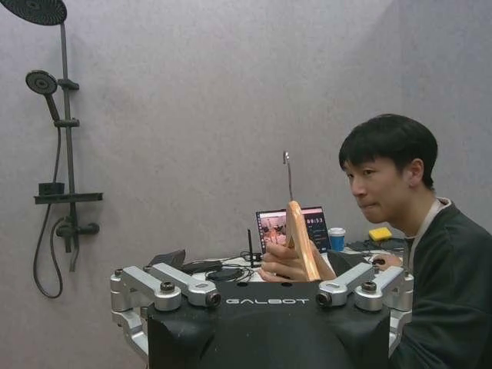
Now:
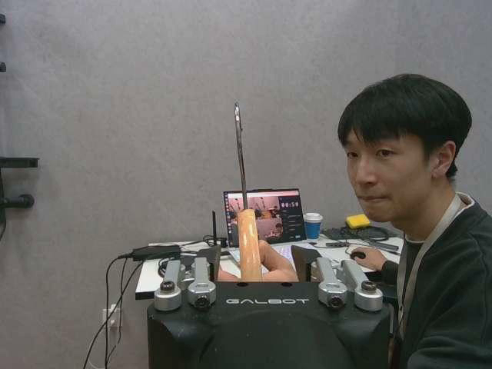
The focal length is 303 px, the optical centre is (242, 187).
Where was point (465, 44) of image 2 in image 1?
[459, 71]
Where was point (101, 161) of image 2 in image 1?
[152, 192]
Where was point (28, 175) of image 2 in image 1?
[94, 207]
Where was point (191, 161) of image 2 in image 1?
[226, 188]
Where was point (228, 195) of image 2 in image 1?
[260, 215]
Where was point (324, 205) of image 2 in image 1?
[347, 220]
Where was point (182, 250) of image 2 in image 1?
[223, 264]
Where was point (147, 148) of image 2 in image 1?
[189, 179]
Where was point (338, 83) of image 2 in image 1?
[351, 111]
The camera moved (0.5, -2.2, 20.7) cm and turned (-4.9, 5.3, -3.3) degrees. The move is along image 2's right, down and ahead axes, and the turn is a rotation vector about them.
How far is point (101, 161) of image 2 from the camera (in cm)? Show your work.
In image 1: (152, 192)
Lens distortion: small
Corrected for the turn = (152, 192) rotated by (4.9, -5.3, 3.3) degrees = (121, 160)
Parallax in x = 121 - 101 = 20 px
Pixels from centre = 121 - 242 = -121 px
Depth = (focal length * move right - pixels from centre * move ahead) / parallax = (303 * 0.5 - (-121) * 20.7) / 20 = (151.5 - (-2504.7)) / 20 = 2656.2 / 20 = 132.8 cm
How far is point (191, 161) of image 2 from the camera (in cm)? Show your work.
In image 1: (226, 188)
Lens distortion: small
Corrected for the turn = (226, 188) rotated by (4.9, -5.3, 3.3) degrees = (198, 160)
Parallax in x = 198 - 191 = 7 px, too small to triangulate
Depth by eye ~ 139.3 cm
